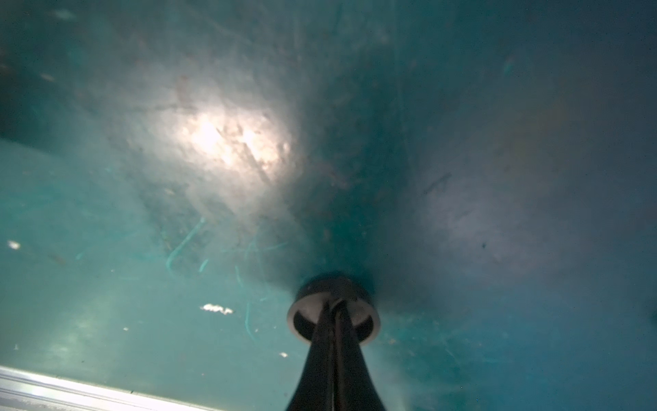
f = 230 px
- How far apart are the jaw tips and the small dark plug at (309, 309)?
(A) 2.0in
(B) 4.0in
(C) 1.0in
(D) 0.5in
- D
